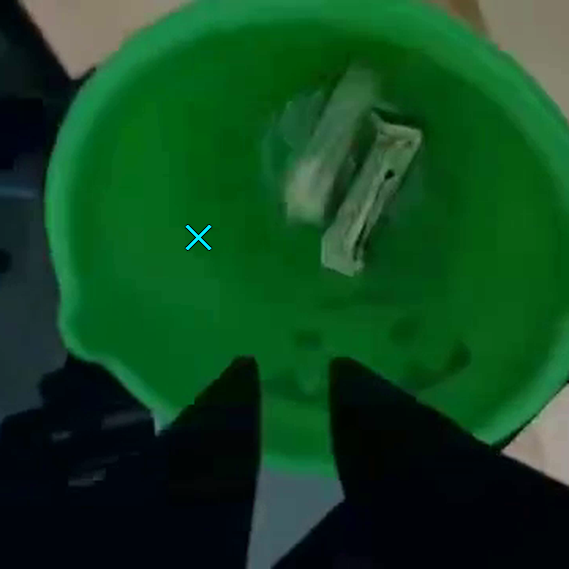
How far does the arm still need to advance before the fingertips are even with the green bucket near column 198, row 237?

5.2 inches

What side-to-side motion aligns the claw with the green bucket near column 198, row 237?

1.3 inches left

